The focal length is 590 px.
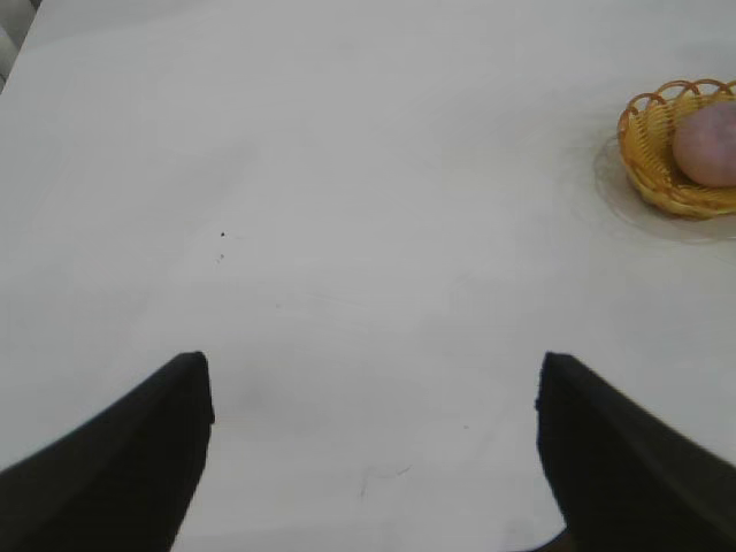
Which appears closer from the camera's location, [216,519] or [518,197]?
[216,519]

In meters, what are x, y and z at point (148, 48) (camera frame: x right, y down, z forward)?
(-0.205, -0.192, 0.542)

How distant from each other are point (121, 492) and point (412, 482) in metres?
0.269

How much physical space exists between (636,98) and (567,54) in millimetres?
120

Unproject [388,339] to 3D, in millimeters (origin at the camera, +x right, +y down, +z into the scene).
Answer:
(8, 51, 379)

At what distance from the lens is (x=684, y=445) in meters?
0.088

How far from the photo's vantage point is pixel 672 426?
0.349 metres

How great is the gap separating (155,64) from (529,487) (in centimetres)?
45.5

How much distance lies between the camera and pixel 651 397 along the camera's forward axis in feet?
1.179

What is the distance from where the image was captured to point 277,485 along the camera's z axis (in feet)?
1.076

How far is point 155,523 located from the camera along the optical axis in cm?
9.6

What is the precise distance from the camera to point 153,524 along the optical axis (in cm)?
9.5

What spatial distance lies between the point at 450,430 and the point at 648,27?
45.0cm

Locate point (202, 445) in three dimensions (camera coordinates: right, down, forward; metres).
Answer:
(-0.034, 0.037, 0.118)

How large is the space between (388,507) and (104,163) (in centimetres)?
33.1

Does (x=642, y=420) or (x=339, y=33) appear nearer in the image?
(x=642, y=420)

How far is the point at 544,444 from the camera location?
12.0cm

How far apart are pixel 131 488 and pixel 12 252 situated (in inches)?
15.49

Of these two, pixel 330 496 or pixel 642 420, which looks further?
pixel 330 496

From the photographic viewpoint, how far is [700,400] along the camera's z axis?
14.12 inches

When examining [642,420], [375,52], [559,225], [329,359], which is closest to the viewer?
[642,420]

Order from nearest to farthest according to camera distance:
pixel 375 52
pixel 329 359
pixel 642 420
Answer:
pixel 642 420, pixel 329 359, pixel 375 52

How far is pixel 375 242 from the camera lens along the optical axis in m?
0.423
